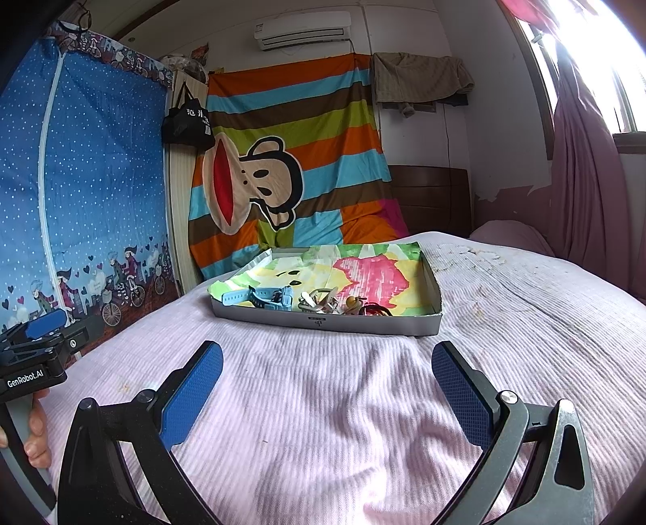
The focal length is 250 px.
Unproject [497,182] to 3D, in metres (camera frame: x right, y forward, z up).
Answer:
(1.110, 1.236, 0.578)

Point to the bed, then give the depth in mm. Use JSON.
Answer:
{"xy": [283, 388], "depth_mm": 223}

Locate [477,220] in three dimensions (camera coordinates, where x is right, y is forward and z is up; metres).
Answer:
(1.124, 1.544, 0.383)

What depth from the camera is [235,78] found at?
1.364 m

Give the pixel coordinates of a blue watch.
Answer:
(267,301)

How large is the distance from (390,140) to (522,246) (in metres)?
1.208

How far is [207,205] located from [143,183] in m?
0.514

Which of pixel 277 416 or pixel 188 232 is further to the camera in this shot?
pixel 188 232

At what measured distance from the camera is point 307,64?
1.408m

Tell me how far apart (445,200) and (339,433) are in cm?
177.5

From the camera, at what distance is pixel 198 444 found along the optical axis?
14.5 cm

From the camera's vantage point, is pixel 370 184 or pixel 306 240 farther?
pixel 370 184

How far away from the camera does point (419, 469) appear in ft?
0.424

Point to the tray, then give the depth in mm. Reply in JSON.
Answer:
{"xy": [323, 323], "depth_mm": 320}

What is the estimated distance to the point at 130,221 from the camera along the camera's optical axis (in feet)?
2.663

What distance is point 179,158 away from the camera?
1.190 metres

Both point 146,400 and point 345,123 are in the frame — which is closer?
point 146,400

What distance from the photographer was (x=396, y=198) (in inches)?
64.08

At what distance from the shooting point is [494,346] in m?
0.216

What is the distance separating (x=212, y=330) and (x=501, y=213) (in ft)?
5.330
